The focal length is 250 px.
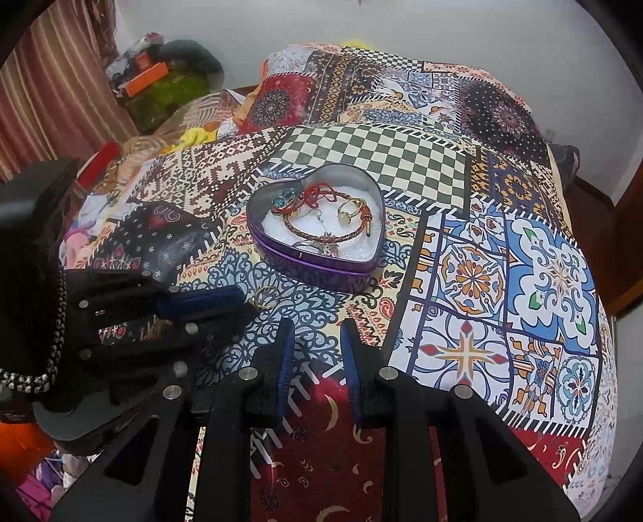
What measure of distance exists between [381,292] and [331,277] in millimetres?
38

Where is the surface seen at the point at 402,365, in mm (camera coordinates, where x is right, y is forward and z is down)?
(51, 127, 57)

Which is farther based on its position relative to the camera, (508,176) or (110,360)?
(508,176)

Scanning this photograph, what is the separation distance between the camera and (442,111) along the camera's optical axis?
411mm

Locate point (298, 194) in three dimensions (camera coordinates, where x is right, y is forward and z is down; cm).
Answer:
(-1.1, 18.1, -5.3)

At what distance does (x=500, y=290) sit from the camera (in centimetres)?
15.1

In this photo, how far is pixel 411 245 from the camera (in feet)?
0.593

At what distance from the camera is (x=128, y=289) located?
12.6 centimetres

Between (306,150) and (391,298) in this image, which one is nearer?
(391,298)

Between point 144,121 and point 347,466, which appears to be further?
point 144,121

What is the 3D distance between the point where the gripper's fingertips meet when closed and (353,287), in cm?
4.5

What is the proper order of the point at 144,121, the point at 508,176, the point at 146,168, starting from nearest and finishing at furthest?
the point at 508,176, the point at 146,168, the point at 144,121

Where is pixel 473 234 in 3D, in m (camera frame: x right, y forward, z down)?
(0.137, 0.179, -0.026)

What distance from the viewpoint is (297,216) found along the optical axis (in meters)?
0.177

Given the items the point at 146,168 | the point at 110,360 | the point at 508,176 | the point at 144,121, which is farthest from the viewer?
the point at 144,121

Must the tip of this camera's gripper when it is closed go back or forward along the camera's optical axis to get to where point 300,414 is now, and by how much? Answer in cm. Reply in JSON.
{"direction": "back", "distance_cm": 2.0}

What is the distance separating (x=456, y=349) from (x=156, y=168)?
41.4 centimetres

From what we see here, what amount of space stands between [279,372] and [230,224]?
15.6 centimetres

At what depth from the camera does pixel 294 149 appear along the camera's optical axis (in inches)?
9.79

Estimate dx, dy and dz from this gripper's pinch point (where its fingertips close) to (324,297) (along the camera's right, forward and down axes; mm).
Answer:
(6, 29, -16)

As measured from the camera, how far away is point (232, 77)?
4.123ft

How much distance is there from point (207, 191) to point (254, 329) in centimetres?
18.5

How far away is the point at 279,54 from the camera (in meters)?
0.478

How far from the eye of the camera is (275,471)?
84 millimetres

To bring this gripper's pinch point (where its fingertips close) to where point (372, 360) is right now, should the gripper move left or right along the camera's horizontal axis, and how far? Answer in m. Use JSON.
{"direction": "right", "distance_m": 0.022}

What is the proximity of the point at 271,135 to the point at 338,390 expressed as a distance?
29.3cm

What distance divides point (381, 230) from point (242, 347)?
0.113 metres
